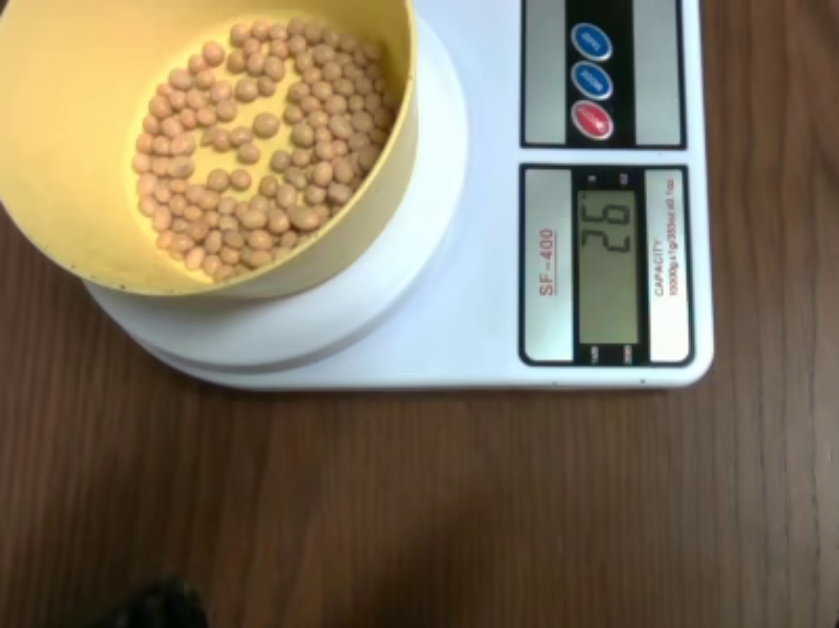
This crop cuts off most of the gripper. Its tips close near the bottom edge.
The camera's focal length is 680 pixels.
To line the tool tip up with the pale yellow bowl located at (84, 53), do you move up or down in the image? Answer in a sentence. In the camera picture, the vertical way to aim at the pale yellow bowl located at (84, 53) is up.
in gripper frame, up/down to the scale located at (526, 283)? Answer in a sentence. In the gripper frame, the vertical correction needed to align with the scale located at (526, 283) is 0.3 cm up.
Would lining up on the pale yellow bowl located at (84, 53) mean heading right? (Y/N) N
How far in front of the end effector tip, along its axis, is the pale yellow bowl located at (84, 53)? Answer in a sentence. The remaining forward travel before the fingers are even with the pale yellow bowl located at (84, 53) is 15.0 cm.
